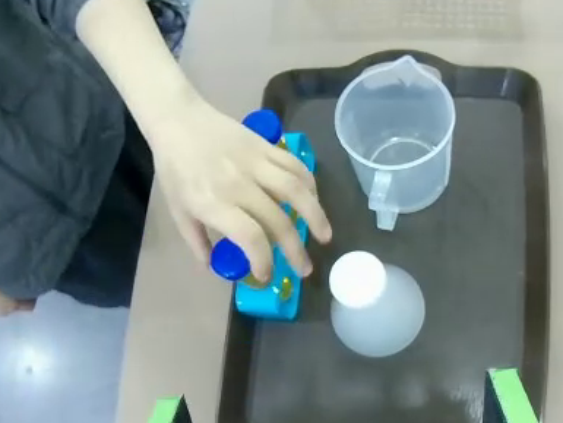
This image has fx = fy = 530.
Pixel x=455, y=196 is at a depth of 48.9 centimetres.
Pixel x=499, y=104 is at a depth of 50.9 centimetres.
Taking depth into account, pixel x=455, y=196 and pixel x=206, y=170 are 24.7 centimetres apart.
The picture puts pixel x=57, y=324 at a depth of 163.7 centimetres.
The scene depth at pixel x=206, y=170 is 37.5 centimetres.
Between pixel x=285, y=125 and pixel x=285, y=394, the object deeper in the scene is pixel x=285, y=125.
